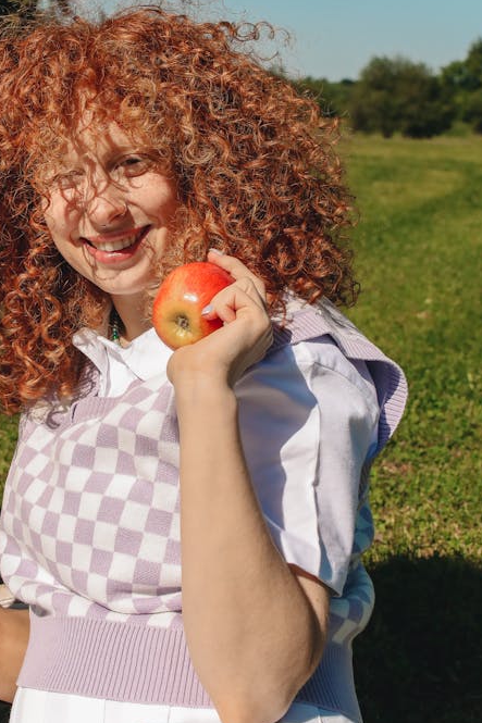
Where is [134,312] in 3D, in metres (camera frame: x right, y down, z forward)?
(-0.22, -0.10, 2.12)

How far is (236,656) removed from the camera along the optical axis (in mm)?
1587

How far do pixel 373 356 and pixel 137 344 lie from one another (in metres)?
0.46

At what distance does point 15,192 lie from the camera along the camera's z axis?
2166mm

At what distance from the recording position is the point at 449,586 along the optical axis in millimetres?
3603

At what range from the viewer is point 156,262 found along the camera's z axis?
1983 mm

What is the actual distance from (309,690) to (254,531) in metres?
0.43

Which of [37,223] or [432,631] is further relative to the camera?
[432,631]

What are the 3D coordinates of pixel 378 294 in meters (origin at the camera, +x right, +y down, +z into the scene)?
(1.17, -0.58, 9.01)

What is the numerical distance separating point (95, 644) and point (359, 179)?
738 inches

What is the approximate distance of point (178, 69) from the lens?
6.49 feet

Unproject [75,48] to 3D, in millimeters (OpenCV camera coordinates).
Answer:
(-321, -610, 1997)

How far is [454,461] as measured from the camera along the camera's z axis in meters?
4.78

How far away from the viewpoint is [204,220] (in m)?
1.95

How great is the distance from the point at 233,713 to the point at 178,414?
0.46 meters

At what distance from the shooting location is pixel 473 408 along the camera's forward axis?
560cm

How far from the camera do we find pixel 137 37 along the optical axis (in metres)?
2.00

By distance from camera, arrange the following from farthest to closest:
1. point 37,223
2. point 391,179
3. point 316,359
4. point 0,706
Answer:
point 391,179 > point 0,706 > point 37,223 > point 316,359

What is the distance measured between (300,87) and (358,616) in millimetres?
1157

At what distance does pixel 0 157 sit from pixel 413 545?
91.6 inches

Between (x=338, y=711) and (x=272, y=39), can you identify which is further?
(x=272, y=39)

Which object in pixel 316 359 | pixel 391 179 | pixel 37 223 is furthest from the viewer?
pixel 391 179

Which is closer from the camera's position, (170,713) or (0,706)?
(170,713)
